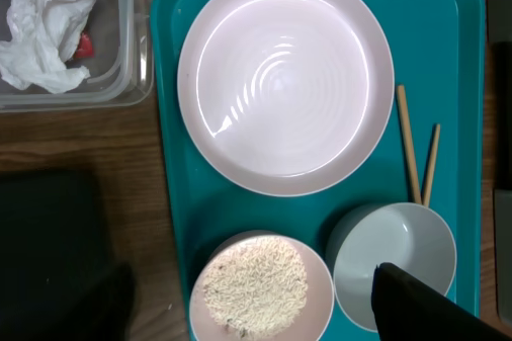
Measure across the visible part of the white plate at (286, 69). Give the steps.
True size ≈ 18.7 cm
Edges: (178, 86), (393, 86)
Size in the image = 393 - 178 = 215 px
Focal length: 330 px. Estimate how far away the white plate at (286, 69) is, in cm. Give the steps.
Distance from the camera = focal length · true size / size in the image = 330 · 18.7 / 215 = 28.7 cm
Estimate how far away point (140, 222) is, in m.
0.286
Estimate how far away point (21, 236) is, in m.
0.264
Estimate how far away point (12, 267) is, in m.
0.266
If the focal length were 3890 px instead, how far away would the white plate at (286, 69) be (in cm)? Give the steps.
Distance from the camera = focal length · true size / size in the image = 3890 · 18.7 / 215 = 338.3 cm
